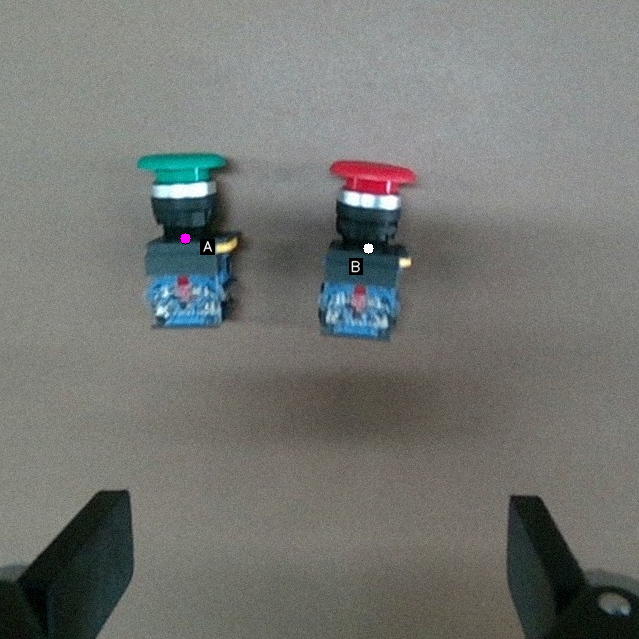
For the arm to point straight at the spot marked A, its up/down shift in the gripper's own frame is 6.2 centimetres up.
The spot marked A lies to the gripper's left.
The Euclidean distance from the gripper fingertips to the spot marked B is 14.8 centimetres.
